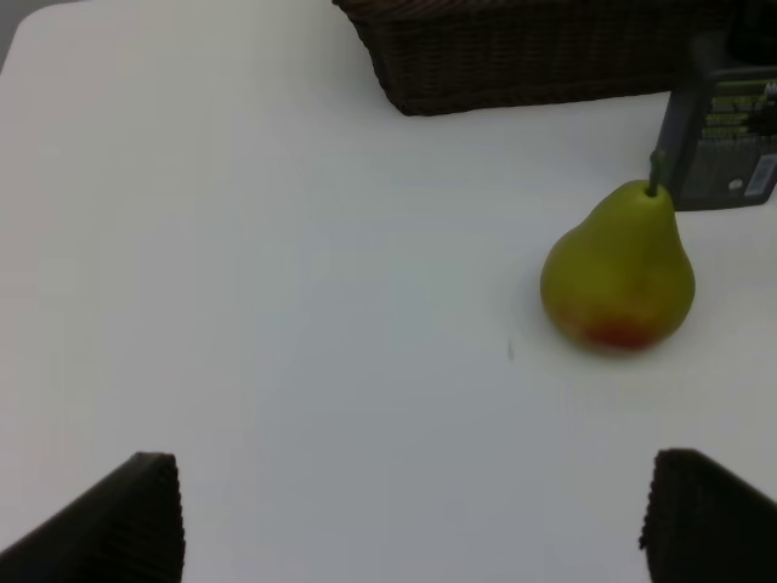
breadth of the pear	71 mm
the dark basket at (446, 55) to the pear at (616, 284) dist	198 mm
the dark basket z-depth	453 mm
